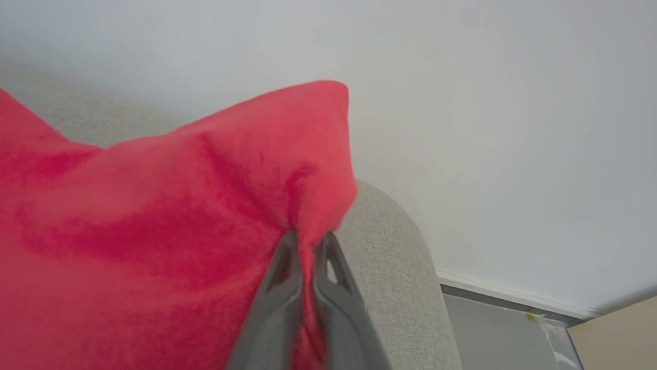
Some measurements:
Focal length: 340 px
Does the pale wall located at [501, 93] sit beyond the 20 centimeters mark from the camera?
yes
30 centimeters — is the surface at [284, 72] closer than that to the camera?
no
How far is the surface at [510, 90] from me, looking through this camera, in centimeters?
Around 39.7 centimeters.
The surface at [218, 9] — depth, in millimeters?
The depth is 337 millimeters.
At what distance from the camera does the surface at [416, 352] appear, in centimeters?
Approximately 21.4 centimeters.
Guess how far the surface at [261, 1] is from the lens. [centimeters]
The surface at [261, 1] sits about 33.4 centimeters away.
